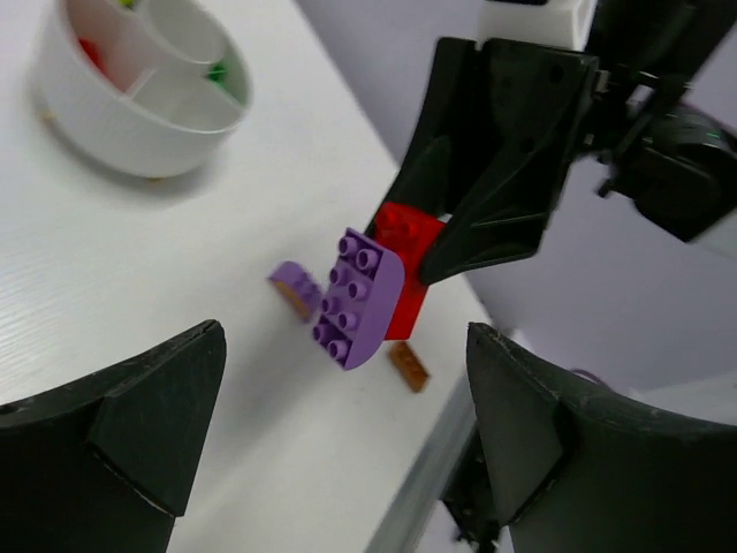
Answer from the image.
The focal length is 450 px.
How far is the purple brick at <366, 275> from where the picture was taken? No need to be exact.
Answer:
Looks like 20 cm.
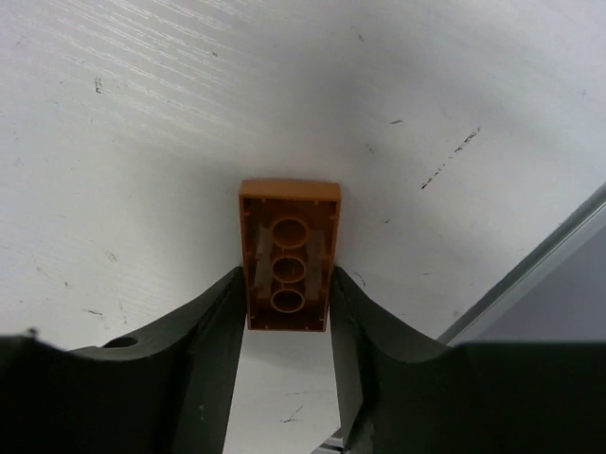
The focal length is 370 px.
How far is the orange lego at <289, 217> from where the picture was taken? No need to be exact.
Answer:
Looks like 12 cm.
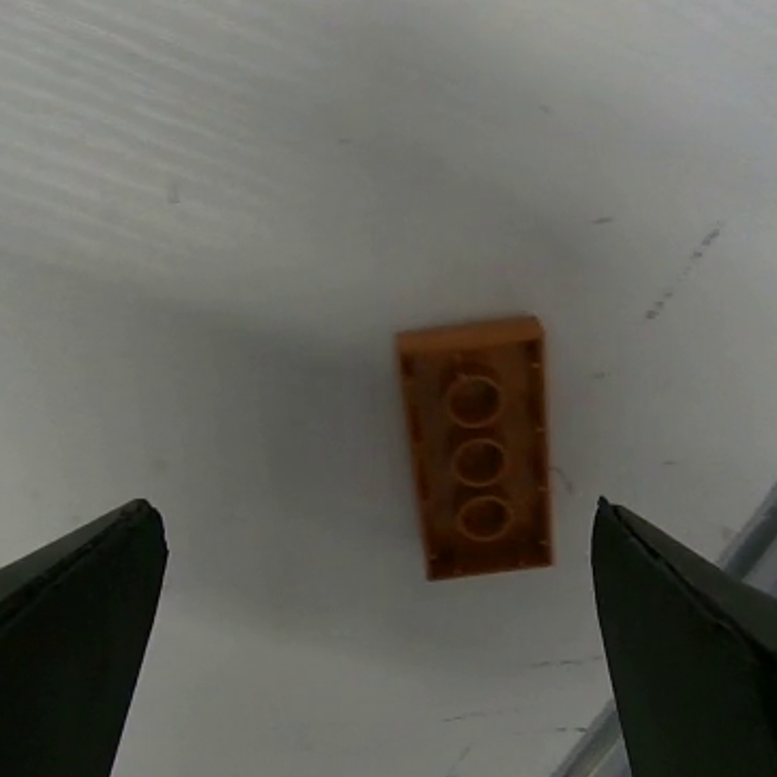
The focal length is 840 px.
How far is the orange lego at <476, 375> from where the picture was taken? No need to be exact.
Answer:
Looks like 18 cm.
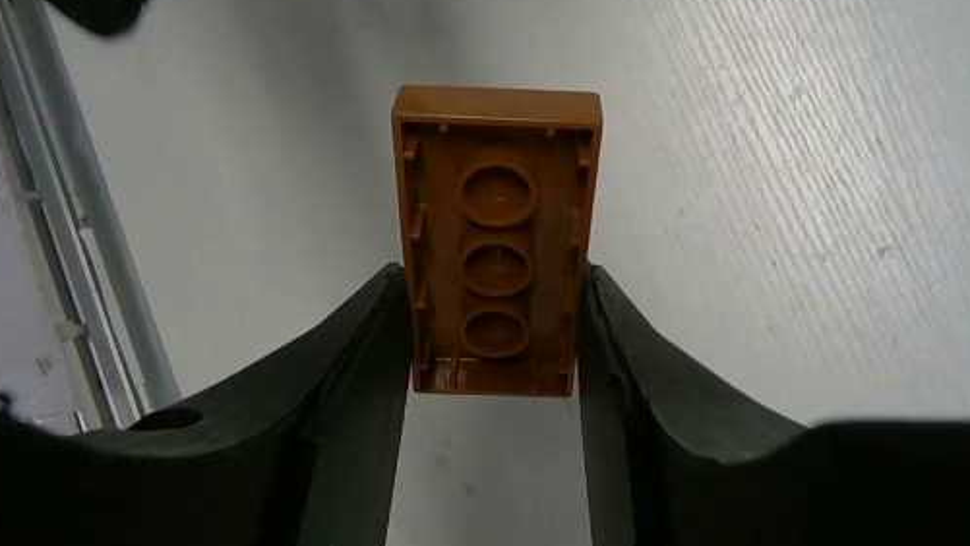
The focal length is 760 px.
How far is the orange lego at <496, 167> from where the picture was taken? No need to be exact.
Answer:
Looks like 12 cm.
